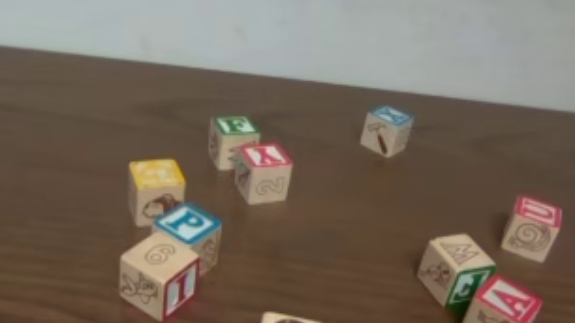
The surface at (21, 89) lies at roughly 51.6cm from the camera.
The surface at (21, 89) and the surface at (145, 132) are 12.3cm apart.
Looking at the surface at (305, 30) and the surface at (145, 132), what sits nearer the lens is the surface at (145, 132).
